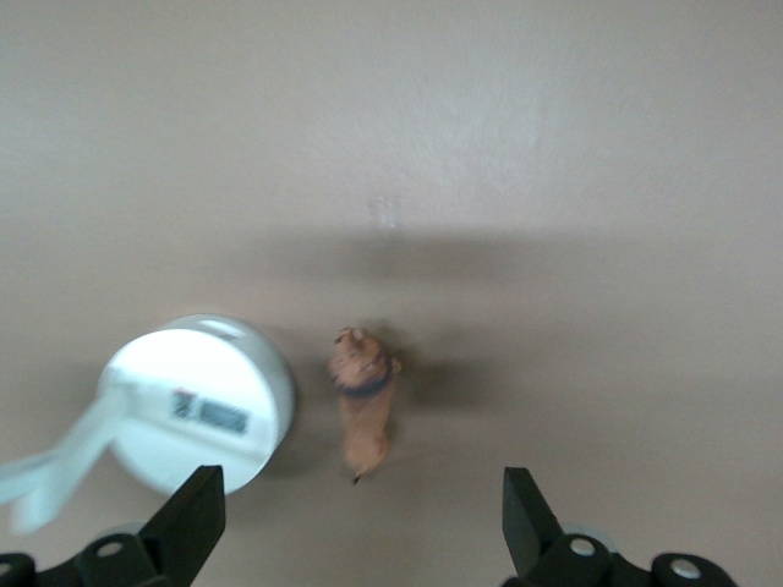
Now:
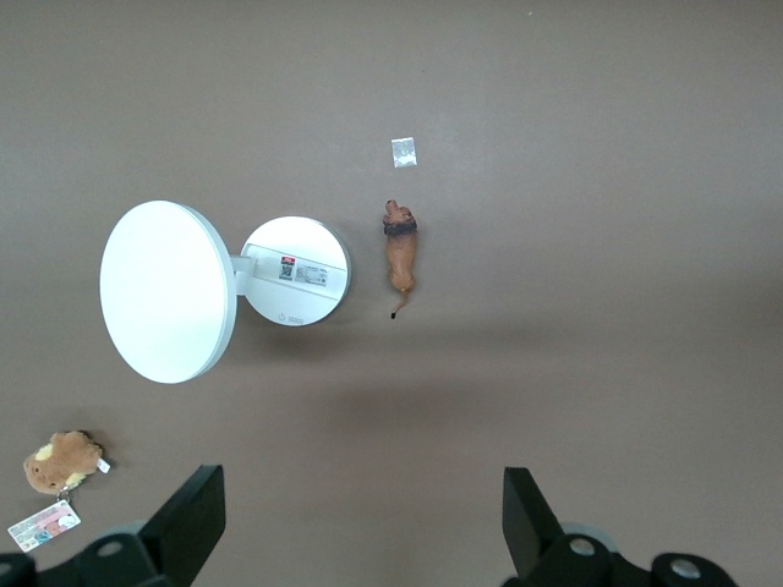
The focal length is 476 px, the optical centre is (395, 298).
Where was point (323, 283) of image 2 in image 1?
[241, 430]
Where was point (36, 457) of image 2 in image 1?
out of view
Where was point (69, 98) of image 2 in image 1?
out of view
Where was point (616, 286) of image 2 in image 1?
[730, 466]
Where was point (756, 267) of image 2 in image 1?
out of view
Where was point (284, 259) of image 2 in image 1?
[178, 392]
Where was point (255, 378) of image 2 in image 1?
hidden
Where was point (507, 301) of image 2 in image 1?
[542, 472]
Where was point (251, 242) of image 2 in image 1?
[125, 364]
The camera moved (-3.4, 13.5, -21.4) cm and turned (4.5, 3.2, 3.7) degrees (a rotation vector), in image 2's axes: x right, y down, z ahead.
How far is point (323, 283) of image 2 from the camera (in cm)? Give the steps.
Match in image 1: (241, 430)
Lens distortion: small
With the camera's turn undone = (241, 430) rotated by (-4.5, -3.2, -3.7) degrees = (217, 485)
Disparity in y = 485 - 283 = 202 px
Pixels from centre = 485 - 298 = 187 px
Depth = (focal length · move down - pixels from centre · move ahead) / disparity = (476 · 13.5 - 187 · (-21.4)) / 202 = (6426 - (-4001.8)) / 202 = 10427.8 / 202 = 51.6 cm
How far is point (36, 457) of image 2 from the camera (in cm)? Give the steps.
Match in image 1: out of view, so can't triangulate
Depth by eye ≈ 53.8 cm
